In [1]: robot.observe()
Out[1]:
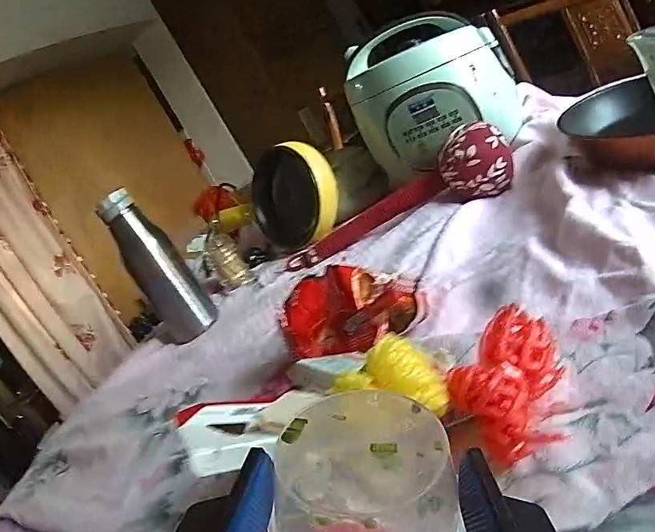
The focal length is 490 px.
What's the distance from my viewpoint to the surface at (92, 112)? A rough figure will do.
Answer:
Its depth is about 231cm.
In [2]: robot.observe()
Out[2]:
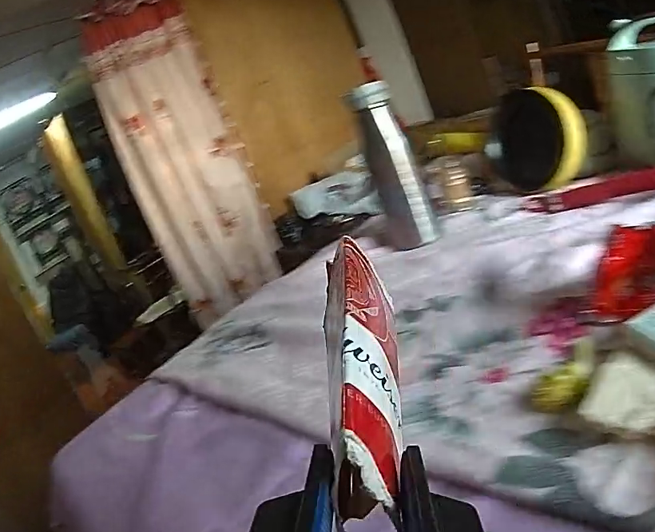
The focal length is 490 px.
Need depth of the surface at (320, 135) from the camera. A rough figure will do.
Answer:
253cm, roughly.
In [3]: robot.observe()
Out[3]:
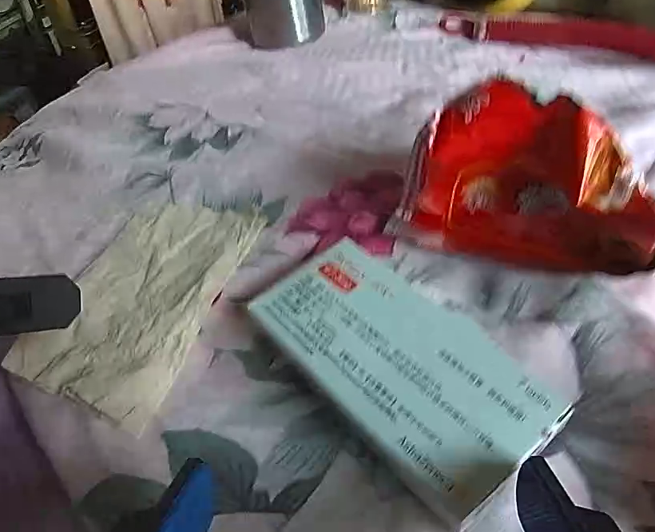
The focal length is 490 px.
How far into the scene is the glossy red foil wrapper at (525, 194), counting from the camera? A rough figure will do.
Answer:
It's 18cm away.
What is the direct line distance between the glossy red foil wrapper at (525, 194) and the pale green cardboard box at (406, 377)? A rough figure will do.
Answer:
Roughly 9cm in a straight line.
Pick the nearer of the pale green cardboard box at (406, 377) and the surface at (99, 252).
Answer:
Going with the pale green cardboard box at (406, 377).
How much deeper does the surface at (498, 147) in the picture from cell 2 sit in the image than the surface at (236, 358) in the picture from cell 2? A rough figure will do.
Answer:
The surface at (498, 147) in the picture from cell 2 sits 21cm further back.
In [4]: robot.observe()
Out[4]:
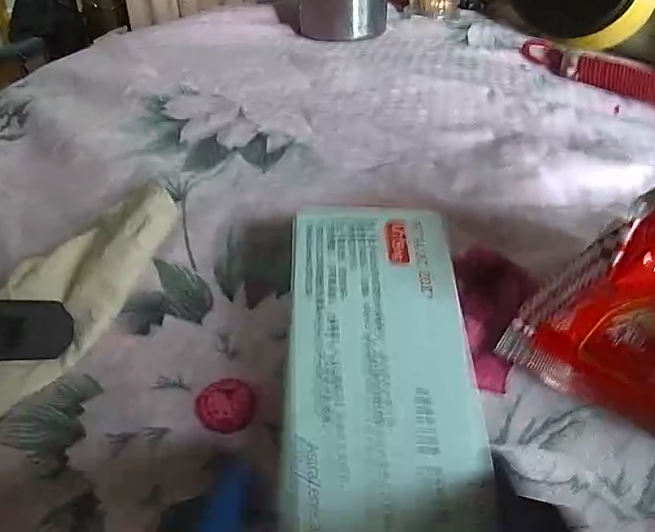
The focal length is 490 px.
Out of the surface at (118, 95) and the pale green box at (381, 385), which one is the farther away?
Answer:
The surface at (118, 95), by depth.
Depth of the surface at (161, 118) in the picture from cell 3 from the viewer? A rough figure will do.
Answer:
That's 34cm.
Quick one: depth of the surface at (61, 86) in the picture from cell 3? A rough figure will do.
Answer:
Its depth is about 321cm.
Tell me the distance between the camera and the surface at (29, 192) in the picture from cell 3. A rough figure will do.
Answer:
Looks like 31cm.
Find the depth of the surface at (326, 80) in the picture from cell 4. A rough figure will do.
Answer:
Close to 29cm.
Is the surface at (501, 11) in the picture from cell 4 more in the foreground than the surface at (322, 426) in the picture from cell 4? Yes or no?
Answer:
no
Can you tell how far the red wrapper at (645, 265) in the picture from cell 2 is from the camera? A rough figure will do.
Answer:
Around 30cm.
